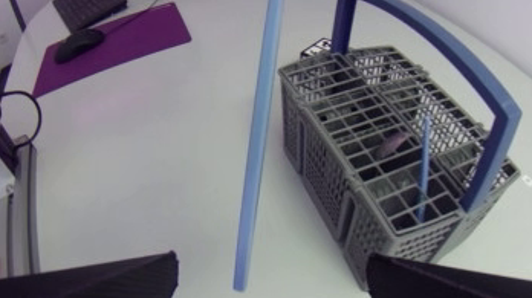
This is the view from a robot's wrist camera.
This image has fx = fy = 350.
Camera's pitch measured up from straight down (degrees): 43
